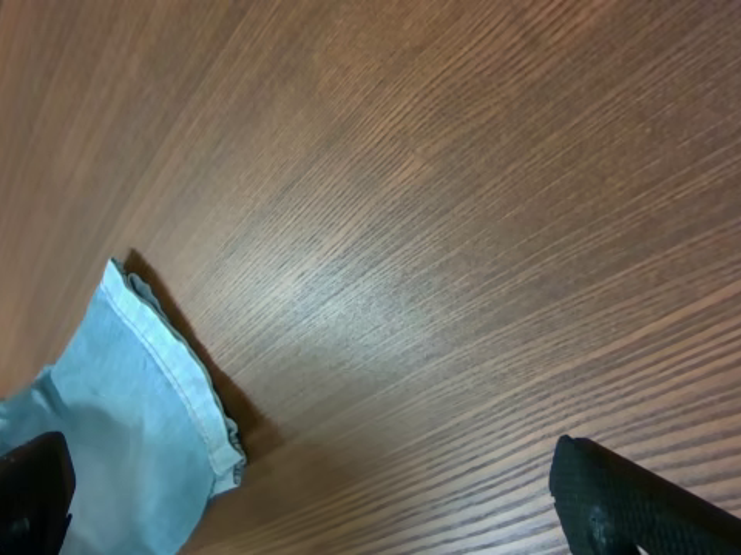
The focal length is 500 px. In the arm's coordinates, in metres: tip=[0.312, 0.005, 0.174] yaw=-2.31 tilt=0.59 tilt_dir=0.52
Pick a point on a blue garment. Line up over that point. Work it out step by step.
Blue garment: at (122, 393)
Spot straight below the gripper: (526, 270)
Offset right in the picture ~ -0.327 m
Offset up in the picture ~ -0.159 m
Picture right, in the arm's axes = (cos(yaw), sin(yaw)) = (cos(-2.31), sin(-2.31)) = (-0.674, -0.739)
Picture up, in the arm's axes = (-sin(yaw), cos(yaw)) = (0.739, -0.674)
Move = offset right * picture right + offset up * picture up = -0.327 * (-0.674, -0.739) + (-0.159) * (0.739, -0.674) = (0.103, 0.349) m
Target = tip + move = (0.312, 0.005) + (0.103, 0.349) = (0.415, 0.354) m
Length of the move = sqrt(0.103**2 + 0.349**2) = 0.364 m
Lined up before moving (within 0.02 m)? 0.364 >= 0.02, so no
